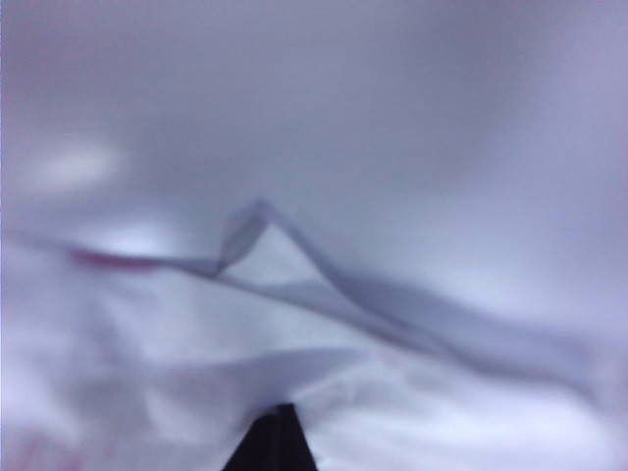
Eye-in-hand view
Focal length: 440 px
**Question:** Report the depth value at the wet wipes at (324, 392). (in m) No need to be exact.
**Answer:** Approx. 0.11 m.

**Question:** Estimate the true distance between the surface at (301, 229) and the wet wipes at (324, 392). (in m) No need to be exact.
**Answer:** Approx. 0.04 m.

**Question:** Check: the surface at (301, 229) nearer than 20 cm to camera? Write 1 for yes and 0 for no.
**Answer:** 1

